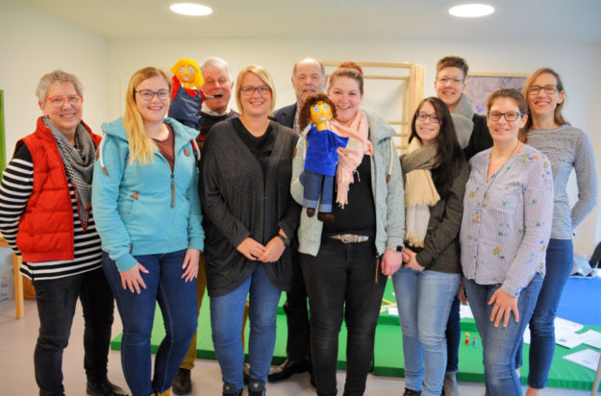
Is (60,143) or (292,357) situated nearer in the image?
(60,143)

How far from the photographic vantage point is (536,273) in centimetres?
164

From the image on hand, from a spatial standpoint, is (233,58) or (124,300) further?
(233,58)

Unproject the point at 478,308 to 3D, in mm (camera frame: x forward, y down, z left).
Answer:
(1742, 483, -780)

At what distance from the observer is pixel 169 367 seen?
184 centimetres

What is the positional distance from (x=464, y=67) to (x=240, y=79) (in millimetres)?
1218

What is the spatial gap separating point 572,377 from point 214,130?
2521 millimetres

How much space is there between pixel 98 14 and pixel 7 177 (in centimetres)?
303

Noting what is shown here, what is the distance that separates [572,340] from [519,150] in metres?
1.99

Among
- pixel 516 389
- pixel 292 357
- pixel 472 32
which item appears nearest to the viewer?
pixel 516 389

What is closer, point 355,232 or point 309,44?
point 355,232

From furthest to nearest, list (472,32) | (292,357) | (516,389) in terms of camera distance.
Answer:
1. (472,32)
2. (292,357)
3. (516,389)

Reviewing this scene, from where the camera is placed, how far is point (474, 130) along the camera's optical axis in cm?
211

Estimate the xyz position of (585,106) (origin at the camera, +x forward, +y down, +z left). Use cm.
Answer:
(488, -113, -349)

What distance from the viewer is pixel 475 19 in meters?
3.96

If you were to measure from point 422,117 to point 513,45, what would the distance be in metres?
3.80

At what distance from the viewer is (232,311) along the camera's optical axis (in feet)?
5.86

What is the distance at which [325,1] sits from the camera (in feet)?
11.5

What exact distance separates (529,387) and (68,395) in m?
2.48

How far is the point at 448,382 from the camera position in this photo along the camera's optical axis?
2.18 meters

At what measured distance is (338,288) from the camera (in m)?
1.76

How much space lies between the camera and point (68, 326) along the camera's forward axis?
1.82 metres

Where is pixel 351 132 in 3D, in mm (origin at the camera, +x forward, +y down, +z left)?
(1706, -283, -219)
